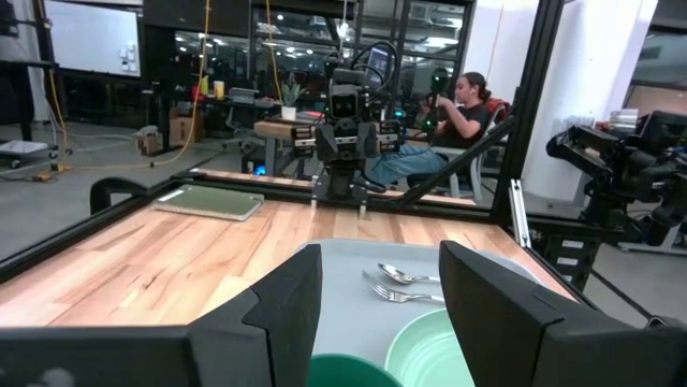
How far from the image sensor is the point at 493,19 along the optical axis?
370.0cm

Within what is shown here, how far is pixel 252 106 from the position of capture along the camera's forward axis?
3381mm

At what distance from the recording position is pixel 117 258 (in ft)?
1.529

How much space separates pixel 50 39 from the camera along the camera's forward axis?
3.233 meters

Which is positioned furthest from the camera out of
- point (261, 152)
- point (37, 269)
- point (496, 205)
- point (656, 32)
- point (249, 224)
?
point (656, 32)

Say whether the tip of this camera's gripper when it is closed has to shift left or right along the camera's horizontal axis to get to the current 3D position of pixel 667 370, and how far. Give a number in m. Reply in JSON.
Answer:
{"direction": "right", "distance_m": 0.025}

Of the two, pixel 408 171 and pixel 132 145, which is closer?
pixel 408 171

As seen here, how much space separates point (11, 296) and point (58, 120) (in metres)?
4.589

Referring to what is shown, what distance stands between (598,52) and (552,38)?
3.474m

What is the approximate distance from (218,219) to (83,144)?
4.526m

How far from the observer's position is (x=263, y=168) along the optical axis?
2.735m

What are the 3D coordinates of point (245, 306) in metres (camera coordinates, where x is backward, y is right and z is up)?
(-0.065, -0.019, -0.021)

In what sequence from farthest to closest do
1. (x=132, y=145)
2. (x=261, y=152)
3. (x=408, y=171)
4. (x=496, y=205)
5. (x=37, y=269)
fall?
(x=132, y=145), (x=261, y=152), (x=408, y=171), (x=496, y=205), (x=37, y=269)

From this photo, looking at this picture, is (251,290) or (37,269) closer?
(251,290)

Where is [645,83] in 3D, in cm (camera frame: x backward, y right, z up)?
(-344.8, 299.7, 113.9)

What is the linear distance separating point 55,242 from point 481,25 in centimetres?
422.4

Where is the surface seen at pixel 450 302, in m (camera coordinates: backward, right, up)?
(-0.095, 0.028, -0.029)

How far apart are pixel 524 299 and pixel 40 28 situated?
447.4 cm

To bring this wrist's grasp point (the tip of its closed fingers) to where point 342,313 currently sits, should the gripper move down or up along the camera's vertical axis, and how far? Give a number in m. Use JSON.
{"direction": "down", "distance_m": 0.117}

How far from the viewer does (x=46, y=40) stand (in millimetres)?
3197

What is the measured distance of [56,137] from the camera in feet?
12.777

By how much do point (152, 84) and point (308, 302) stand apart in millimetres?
4449

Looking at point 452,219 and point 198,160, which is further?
point 198,160

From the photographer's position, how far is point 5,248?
78.17 inches

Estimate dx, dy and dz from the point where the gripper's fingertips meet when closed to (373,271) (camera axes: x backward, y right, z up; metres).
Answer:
(-0.399, 0.028, -0.089)

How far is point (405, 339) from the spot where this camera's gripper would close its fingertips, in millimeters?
250

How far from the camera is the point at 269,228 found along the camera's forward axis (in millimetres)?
619
